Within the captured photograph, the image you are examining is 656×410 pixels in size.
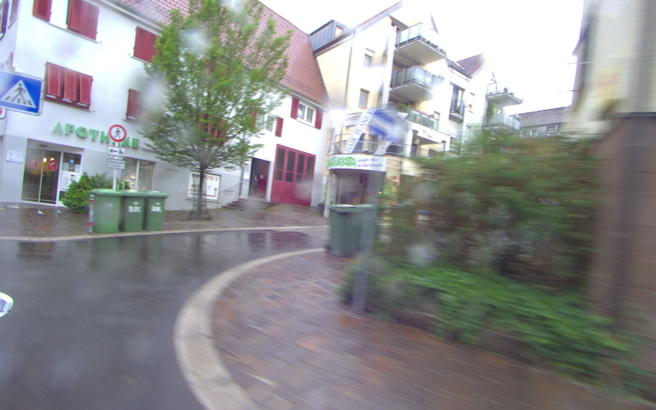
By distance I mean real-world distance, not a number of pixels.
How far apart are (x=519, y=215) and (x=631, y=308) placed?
1.28m

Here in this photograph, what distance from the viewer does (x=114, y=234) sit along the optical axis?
336 inches

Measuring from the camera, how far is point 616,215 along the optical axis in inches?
130

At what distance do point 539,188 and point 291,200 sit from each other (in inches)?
748

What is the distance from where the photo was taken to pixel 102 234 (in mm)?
8325

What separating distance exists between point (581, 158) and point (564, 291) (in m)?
1.47

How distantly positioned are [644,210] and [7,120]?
16.4 metres

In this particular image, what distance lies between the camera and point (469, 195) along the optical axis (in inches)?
155

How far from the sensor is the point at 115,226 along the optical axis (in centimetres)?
860

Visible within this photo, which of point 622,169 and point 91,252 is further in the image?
point 91,252

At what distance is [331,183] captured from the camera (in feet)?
63.1

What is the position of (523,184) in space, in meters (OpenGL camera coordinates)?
(2.20, 0.32, -3.83)

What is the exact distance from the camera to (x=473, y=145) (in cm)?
473

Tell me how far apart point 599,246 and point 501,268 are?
3.98ft

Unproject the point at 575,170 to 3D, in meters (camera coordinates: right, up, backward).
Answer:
(2.81, 0.48, -3.84)

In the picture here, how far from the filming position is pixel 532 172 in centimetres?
361

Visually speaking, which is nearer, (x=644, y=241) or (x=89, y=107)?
(x=644, y=241)

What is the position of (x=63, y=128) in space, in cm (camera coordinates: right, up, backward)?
(-996, 306, -1260)

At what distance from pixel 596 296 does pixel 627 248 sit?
0.62m

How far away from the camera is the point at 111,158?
45.6 feet

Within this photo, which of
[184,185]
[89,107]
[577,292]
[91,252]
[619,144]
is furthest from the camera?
[184,185]

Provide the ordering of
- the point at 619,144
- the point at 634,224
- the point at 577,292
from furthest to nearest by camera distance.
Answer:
the point at 577,292 → the point at 619,144 → the point at 634,224

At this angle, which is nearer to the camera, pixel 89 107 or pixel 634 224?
pixel 634 224
